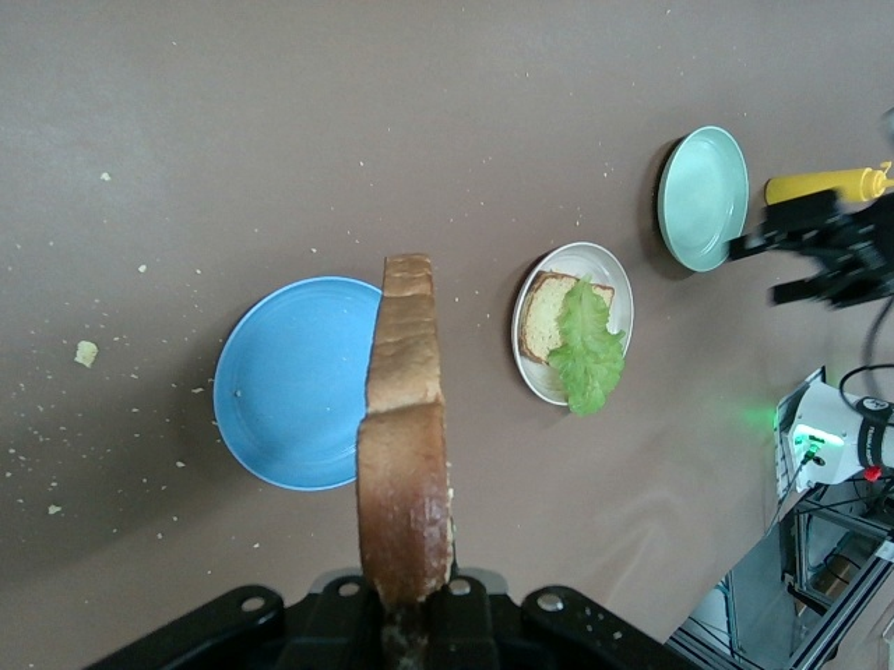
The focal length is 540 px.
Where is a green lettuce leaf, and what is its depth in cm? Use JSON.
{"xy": [588, 362], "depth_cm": 64.2}
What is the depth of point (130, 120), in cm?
39.6
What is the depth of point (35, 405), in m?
0.393
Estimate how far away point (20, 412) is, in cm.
38.9
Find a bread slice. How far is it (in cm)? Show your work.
Position in the image: (405, 492)
Opposite edges: (359, 434), (444, 429)
Apparent size = √((444 - 359)² + (434 - 429)²) = 85 px
Actual size ≈ 1.9 cm
Distance from the camera = focal length × actual size / apparent size = 540 × 1.9 / 85 = 12.1 cm
